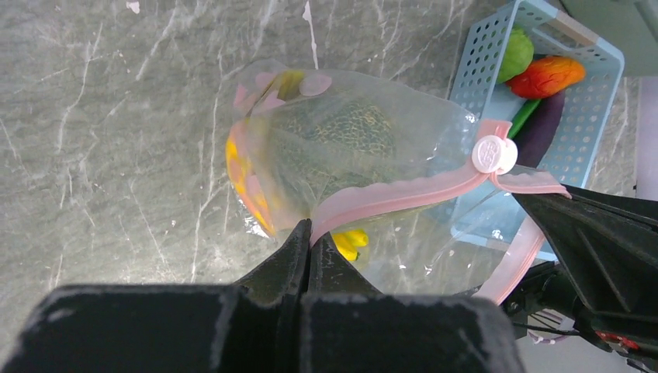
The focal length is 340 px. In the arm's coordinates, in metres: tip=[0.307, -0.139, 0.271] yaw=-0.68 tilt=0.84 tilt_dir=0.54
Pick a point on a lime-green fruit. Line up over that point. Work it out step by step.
Lime-green fruit: pixel (517, 58)
Where the gripper would land: (244, 179)
Offset right in the picture ≈ 0.318 m
Offset up in the picture ≈ 0.148 m
Picture right, in the arm's axes = (cos(yaw), sin(yaw)) = (cos(-0.68), sin(-0.68)) = (0.778, -0.629)
Picture up, in the arm's axes = (-sin(yaw), cos(yaw)) = (0.629, 0.778)
Move = offset right × picture right + offset up × picture up = 0.318 × (0.778, -0.629) + 0.148 × (0.629, 0.778) = (0.340, -0.085) m
Goal = tip + move = (0.307, -0.139) + (0.340, -0.085) = (0.647, -0.224) m
Length of the move = √(0.340² + (-0.085)²) = 0.350 m
Lined up to begin with (within 0.02 m)? 0.350 ≥ 0.02, so no
